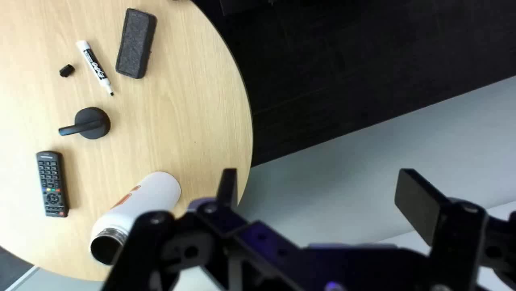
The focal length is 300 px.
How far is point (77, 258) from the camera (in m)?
0.741
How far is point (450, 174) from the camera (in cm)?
73.1
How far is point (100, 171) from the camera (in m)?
0.675
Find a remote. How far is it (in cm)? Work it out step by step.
Location: (52, 183)
Edges: (48, 150), (56, 217)
Span in pixels = √((56 − 48)² + (217 − 150)²) = 67 px
Actual span ≈ 15.8 cm
Depth = focal length × actual span / span in pixels = 300 × 15.8 / 67 = 70.7 cm
